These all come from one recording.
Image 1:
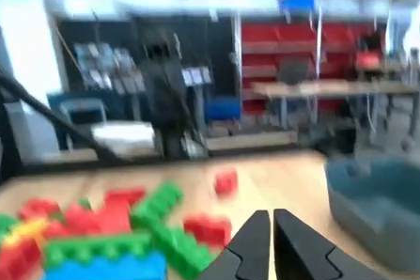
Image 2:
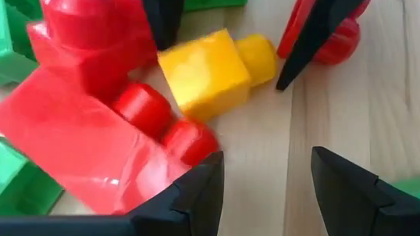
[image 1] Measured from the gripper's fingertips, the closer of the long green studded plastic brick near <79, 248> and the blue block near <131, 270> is the blue block.
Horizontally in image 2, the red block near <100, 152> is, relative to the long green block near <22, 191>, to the right.
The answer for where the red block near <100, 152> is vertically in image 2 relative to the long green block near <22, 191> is up.
